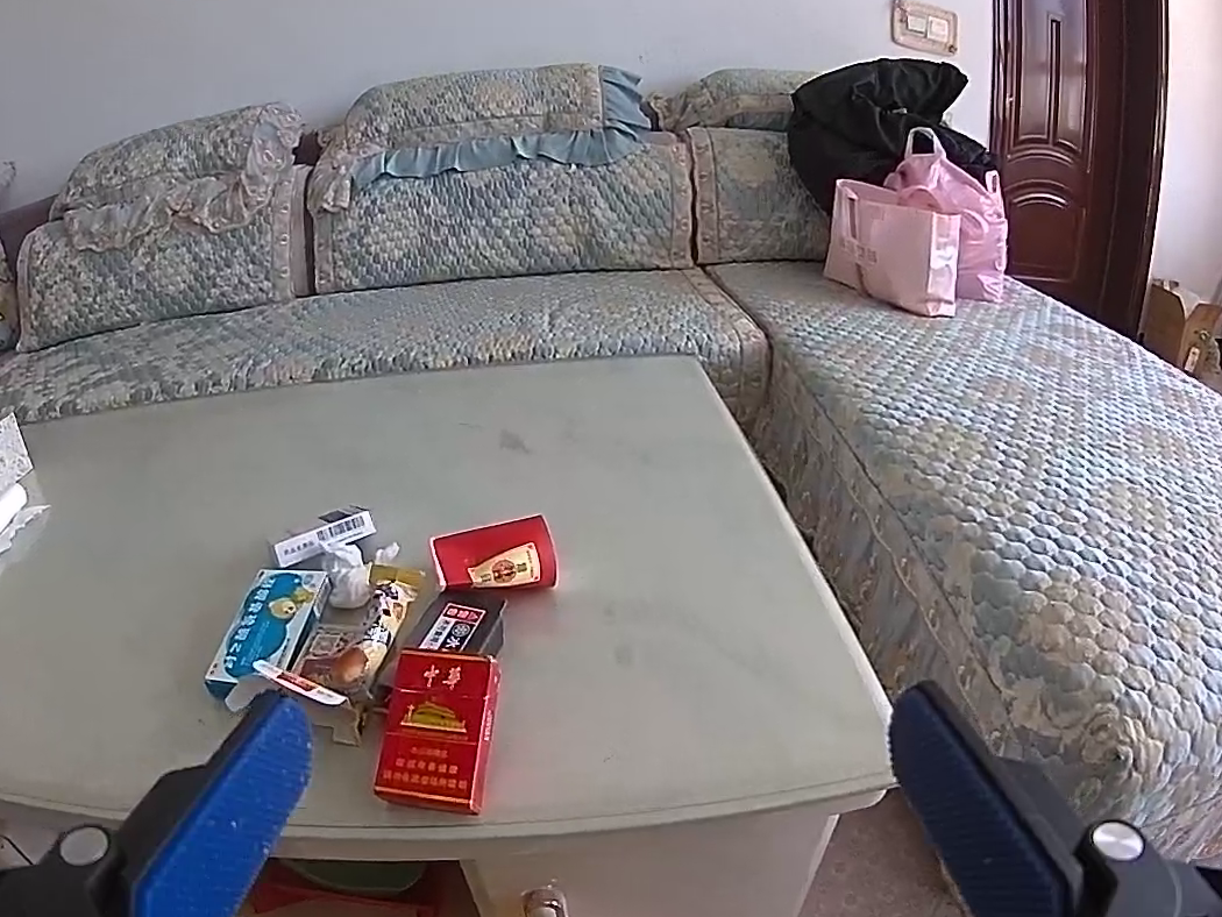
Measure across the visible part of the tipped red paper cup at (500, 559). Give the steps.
Physical size ≈ 8.4 cm
Opposite edges: (436, 574), (554, 548)
Size in pixels = √((554 - 436)² + (574 - 548)²) = 121 px
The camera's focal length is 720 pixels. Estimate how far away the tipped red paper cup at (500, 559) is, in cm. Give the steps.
Depth = focal length × physical size / size in pixels = 720 × 8.4 / 121 = 50.0 cm
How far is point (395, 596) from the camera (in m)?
0.45
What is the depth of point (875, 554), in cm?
85.5
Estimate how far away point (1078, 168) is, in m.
2.26
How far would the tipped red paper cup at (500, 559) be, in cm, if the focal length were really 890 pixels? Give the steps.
Depth = focal length × physical size / size in pixels = 890 × 8.4 / 121 = 61.8 cm
